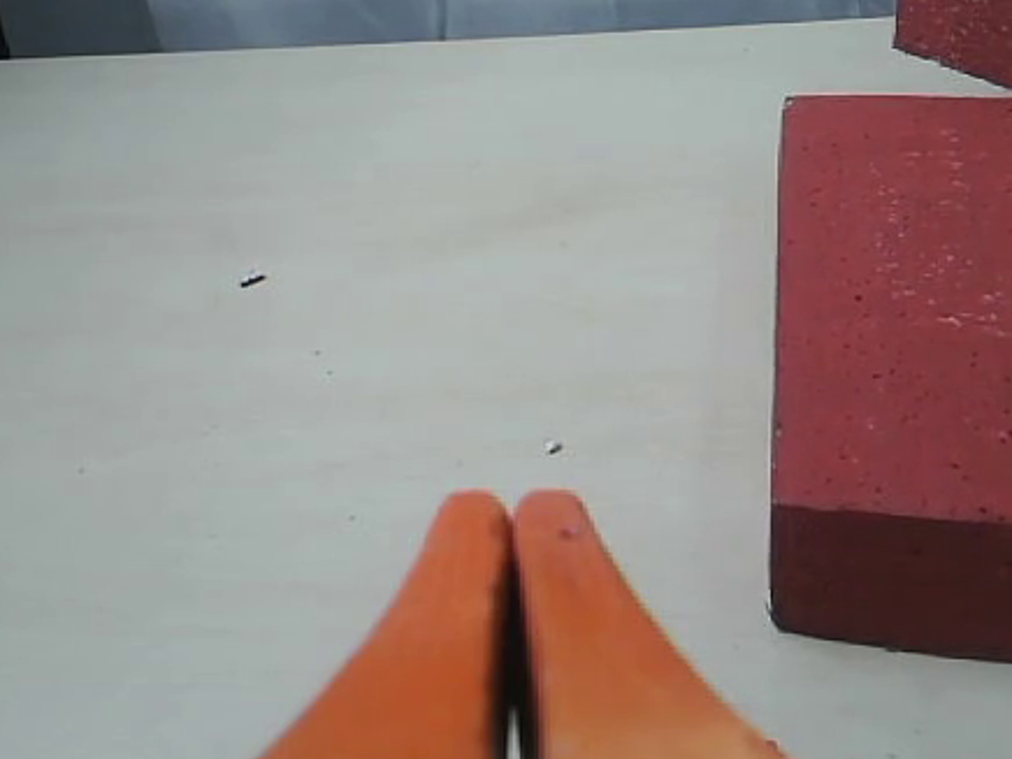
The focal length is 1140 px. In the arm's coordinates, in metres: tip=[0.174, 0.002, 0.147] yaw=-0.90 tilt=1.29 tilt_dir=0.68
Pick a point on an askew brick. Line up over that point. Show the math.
Askew brick: pixel (1008, 474)
Spot straight below the gripper: below the picture
Offset right in the picture ≈ 0.123 m
Offset up in the picture ≈ 0.128 m
Picture right, in the arm's axes = (cos(yaw), sin(yaw)) = (cos(-0.90), sin(-0.90)) = (0.622, -0.783)
Picture up, in the arm's axes = (-sin(yaw), cos(yaw)) = (0.783, 0.622)
Move = offset right * picture right + offset up * picture up = 0.123 * (0.622, -0.783) + 0.128 * (0.783, 0.622) = (0.177, -0.017) m
Goal = tip + move = (0.174, 0.002) + (0.177, -0.017) = (0.351, -0.015) m
Length of the move = sqrt(0.177^2 + (-0.017)^2) = 0.178 m
Lined up to begin with (within 0.02 m)? 0.178 >= 0.02, so no
